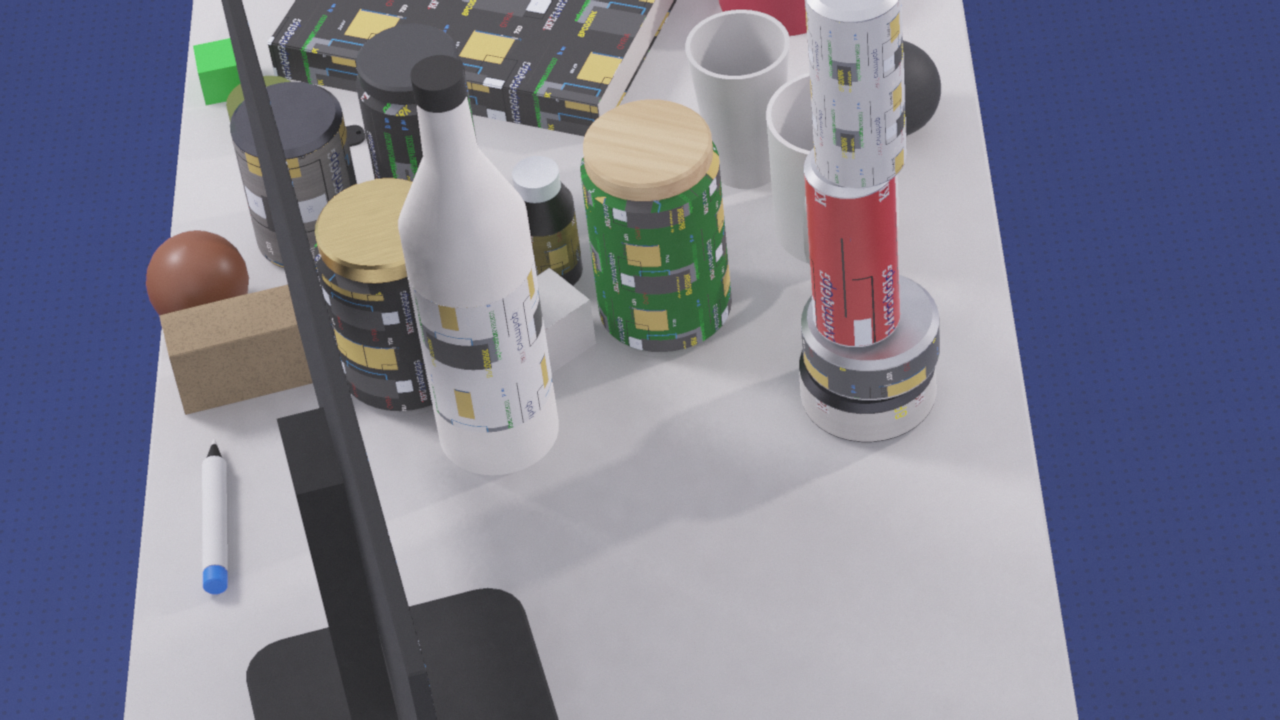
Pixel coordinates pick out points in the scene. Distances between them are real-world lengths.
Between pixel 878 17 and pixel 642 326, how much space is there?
1.145 ft

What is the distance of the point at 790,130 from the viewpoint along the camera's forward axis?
2.07 meters

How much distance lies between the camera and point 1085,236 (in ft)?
10.58

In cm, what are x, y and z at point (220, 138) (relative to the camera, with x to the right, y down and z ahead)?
(-29.3, -15.5, 220.5)

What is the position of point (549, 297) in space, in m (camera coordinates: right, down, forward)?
(-0.058, -0.040, 2.014)

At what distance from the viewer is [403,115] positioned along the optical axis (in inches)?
79.18

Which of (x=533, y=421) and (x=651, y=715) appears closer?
(x=651, y=715)

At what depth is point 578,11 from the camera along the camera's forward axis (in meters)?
2.22

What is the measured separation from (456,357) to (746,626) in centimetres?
23.6

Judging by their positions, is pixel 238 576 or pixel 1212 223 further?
pixel 1212 223

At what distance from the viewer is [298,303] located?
170.3cm

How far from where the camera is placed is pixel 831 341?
6.300 feet

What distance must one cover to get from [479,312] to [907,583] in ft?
0.99

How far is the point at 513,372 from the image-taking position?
190.8 cm

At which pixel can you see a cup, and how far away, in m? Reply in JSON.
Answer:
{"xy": [738, 88], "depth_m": 2.047}

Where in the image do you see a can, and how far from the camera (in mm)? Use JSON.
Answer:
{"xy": [852, 259], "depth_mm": 1861}

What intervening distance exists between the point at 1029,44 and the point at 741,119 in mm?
1419

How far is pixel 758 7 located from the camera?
7.264 ft

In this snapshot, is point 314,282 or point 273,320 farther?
point 273,320
